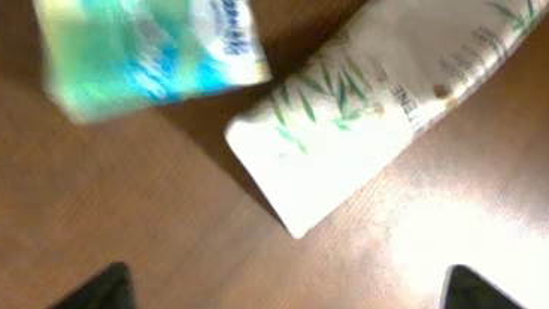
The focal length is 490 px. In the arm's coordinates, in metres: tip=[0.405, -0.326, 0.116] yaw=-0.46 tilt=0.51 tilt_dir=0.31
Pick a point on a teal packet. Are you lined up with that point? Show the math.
Teal packet: pixel (143, 9)
Going straight down, the gripper lands at: (180, 169)
Error right in the image: about -0.018 m
Error up in the image: about 0.063 m
Image right, in the arm's axes = (cos(yaw), sin(yaw)) = (cos(-0.46), sin(-0.46)) = (0.896, -0.444)
Image up, in the arm's axes = (-sin(yaw), cos(yaw)) = (0.444, 0.896)
Move = error right * image right + error up * image up = -0.018 * (0.896, -0.444) + 0.063 * (0.444, 0.896) = (0.012, 0.064) m
Goal = tip + move = (0.405, -0.326) + (0.012, 0.064) = (0.417, -0.262) m
Length of the move = sqrt(0.012^2 + 0.064^2) = 0.065 m
Lined up (within 0.02 m)? 0.065 >= 0.02, so no
